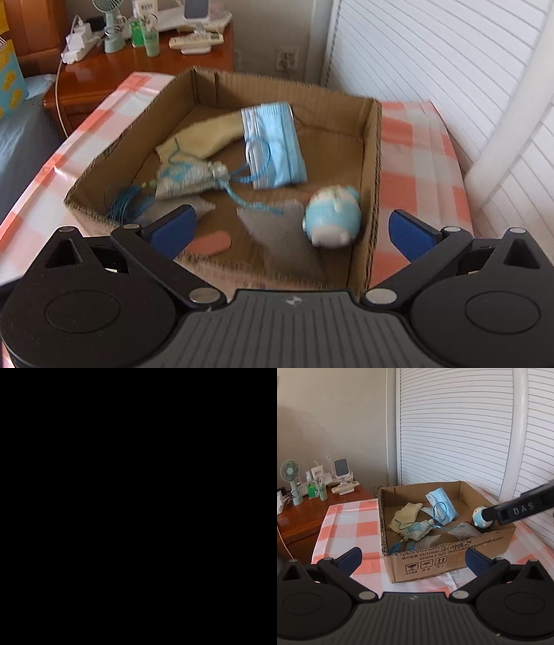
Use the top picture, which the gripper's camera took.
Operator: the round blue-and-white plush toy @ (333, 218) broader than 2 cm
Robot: yes
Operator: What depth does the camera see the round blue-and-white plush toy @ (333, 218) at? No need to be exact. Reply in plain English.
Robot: It's about 23 cm away.
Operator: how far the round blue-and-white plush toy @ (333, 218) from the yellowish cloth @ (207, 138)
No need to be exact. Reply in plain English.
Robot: Estimated: 18 cm.
